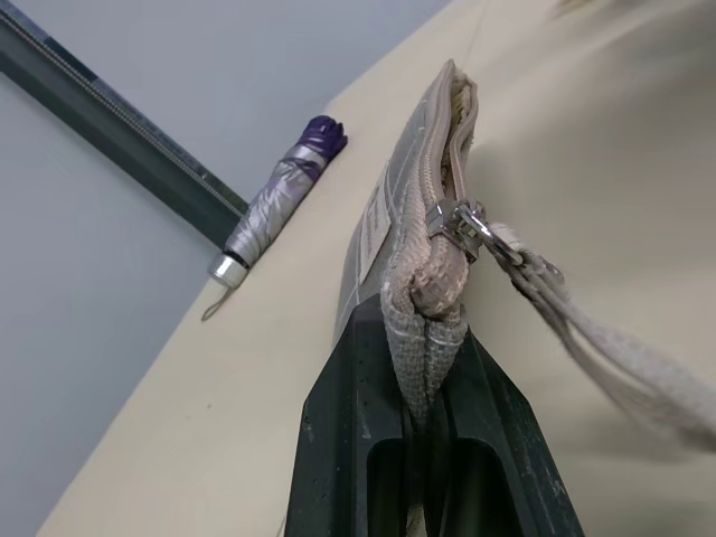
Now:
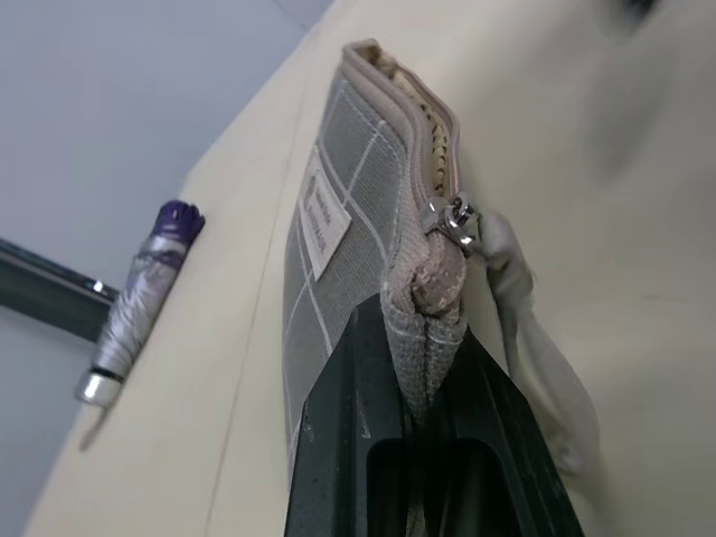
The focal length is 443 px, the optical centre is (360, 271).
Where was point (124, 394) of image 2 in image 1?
[248, 280]
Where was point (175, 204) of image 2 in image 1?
[324, 119]
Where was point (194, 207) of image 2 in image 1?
[340, 126]
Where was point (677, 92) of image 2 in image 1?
out of view
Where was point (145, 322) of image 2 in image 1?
[278, 221]
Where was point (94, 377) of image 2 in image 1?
[227, 258]
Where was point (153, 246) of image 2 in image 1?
[298, 154]
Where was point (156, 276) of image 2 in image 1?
[295, 182]
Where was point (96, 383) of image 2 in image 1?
[228, 263]
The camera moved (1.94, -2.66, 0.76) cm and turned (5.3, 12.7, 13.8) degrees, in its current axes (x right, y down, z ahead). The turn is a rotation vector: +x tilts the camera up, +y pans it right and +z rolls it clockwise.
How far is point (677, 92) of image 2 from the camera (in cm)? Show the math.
Same point in image 1: out of view, so can't triangulate
Depth ≈ 13.2 cm
